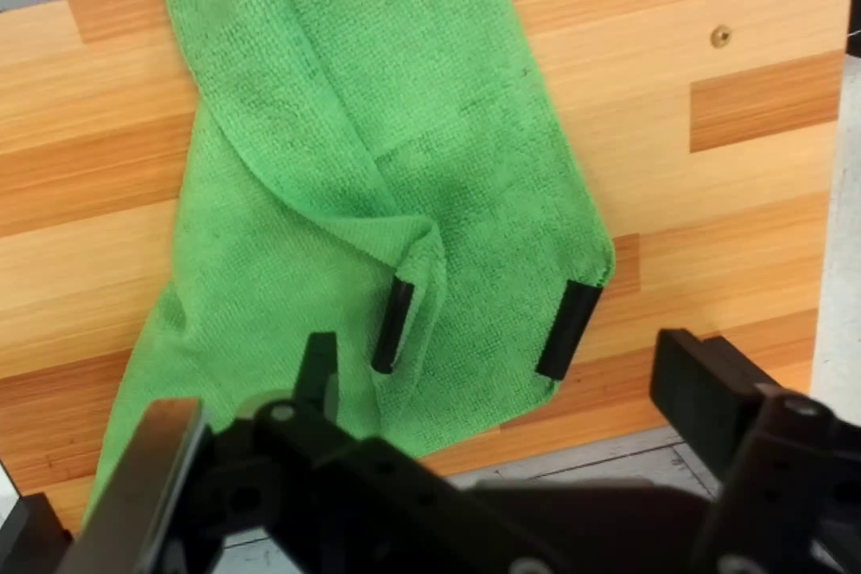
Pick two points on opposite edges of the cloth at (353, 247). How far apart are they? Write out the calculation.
Physical size ≈ 17.9 cm
Opposite edges: (173, 247), (611, 247)
Size in pixels = 611 − 173 = 438 px
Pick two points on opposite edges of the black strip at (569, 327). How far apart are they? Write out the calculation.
Physical size ≈ 4.5 cm
Opposite edges: (550, 378), (585, 285)
Size in pixels = √((585 − 550)² + (378 − 285)²) = 99 px
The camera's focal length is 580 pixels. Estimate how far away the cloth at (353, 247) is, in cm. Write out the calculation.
Depth = focal length × physical size ÷ size in pixels = 580 × 17.9 ÷ 438 = 23.7 cm
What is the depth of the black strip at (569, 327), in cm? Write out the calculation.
Depth = focal length × physical size ÷ size in pixels = 580 × 4.5 ÷ 99 = 26.4 cm
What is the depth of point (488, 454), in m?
0.292
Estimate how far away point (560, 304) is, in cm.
25.8
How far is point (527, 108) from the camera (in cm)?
22.8
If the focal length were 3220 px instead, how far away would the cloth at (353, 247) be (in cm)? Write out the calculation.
Depth = focal length × physical size ÷ size in pixels = 3220 × 17.9 ÷ 438 = 131.6 cm
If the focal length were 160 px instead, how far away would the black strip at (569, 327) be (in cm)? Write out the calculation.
Depth = focal length × physical size ÷ size in pixels = 160 × 4.5 ÷ 99 = 7.3 cm
